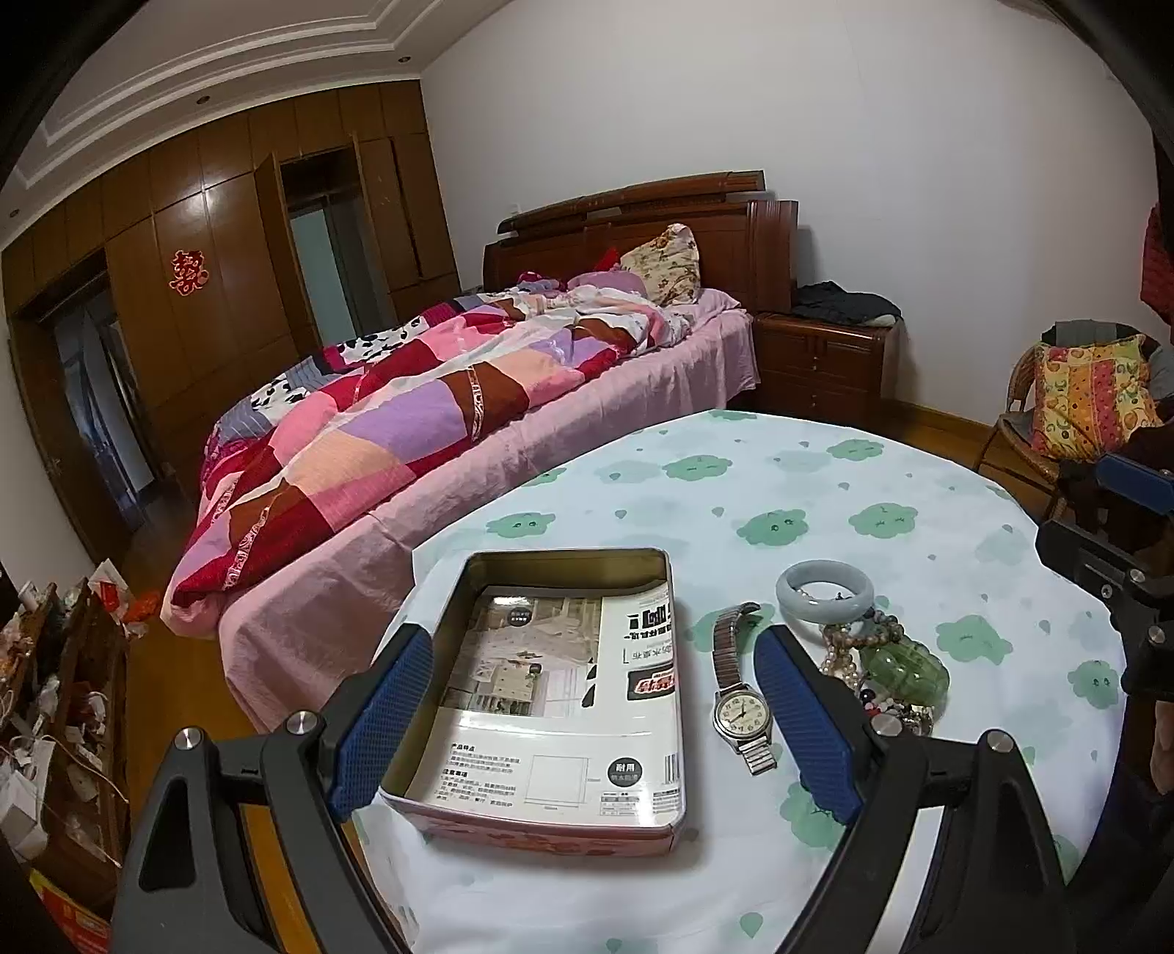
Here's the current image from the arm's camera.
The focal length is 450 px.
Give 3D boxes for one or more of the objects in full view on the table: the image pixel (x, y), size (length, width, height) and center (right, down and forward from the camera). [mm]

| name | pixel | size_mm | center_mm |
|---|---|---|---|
| green jade pendant | [905, 668] | [62, 34, 31] | [189, 117, 202] |
| pale jade bangle | [800, 606] | [72, 66, 22] | [169, 78, 282] |

